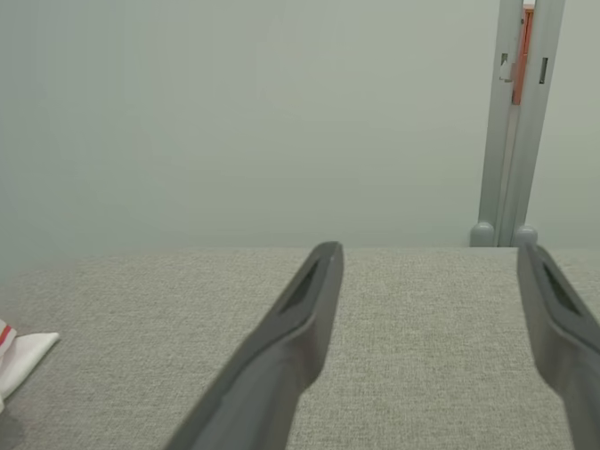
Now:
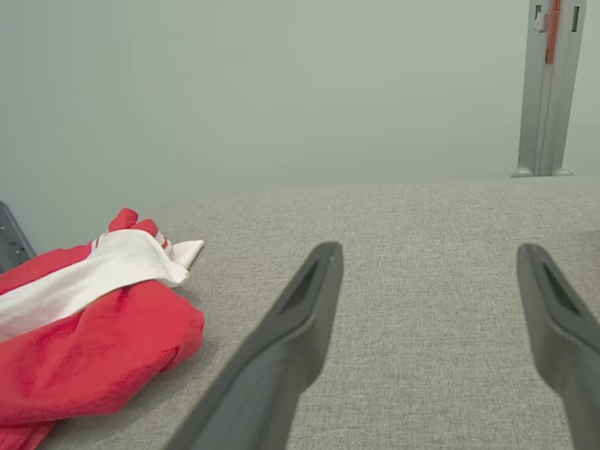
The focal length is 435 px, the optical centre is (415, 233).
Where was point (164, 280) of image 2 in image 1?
out of view
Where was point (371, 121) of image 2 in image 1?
[317, 164]
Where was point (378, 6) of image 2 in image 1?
[328, 41]
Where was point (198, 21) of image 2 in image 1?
[119, 42]
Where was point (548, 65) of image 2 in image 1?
[515, 108]
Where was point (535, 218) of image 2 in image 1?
[490, 316]
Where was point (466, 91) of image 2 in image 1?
[423, 137]
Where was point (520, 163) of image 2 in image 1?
[480, 218]
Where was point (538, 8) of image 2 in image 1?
[504, 56]
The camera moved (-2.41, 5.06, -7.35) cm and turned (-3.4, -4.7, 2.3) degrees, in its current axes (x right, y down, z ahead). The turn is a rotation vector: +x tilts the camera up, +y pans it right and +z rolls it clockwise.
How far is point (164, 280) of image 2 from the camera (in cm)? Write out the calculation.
Match in image 1: out of view, so can't triangulate
Estimated depth ≈ 27.6 cm
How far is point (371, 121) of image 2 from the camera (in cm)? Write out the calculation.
Match in image 1: (317, 164)
Lens distortion: small
With the camera's turn undone = (317, 164) rotated by (3.4, 4.7, -2.3) degrees = (350, 142)
Parallax in x = 350 - 371 = -21 px
Pixels from centre = 350 - 415 = -65 px
Depth = (focal length × move right - pixels from centre × move ahead) / parallax = (435 × (-2.41) - (-65) × (-7.35)) / (-21) = (-1048.35 - 477.75) / (-21) = -1526.1 / (-21) = 72.7 cm
